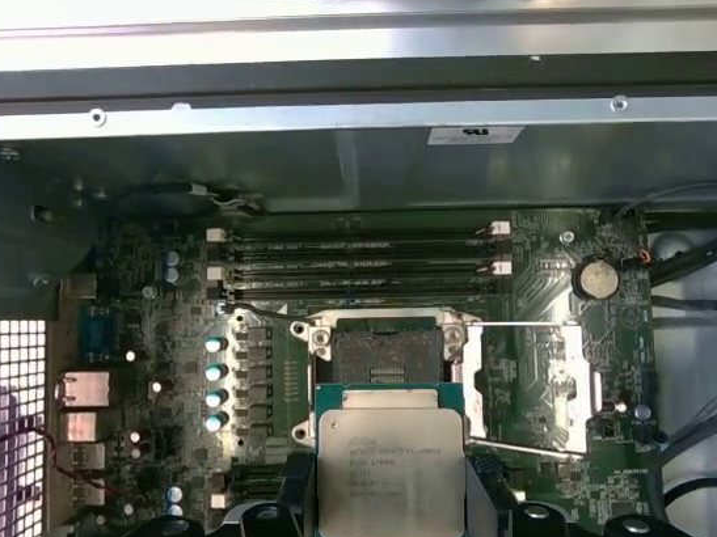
the camera and the cpu at (389, 478) more than 7.9 centimetres apart? Yes or no?

Yes

In three-dimensional space, how far apart are the spot at (186, 187) and the cpu at (389, 478) (centimeters)?

15.8 centimetres

Say the depth of the spot at (114, 199). (Unit: centimeters)

23.5 centimetres

How far off is the spot at (459, 146) from the spot at (468, 498) (centimeters)?

11.6 centimetres

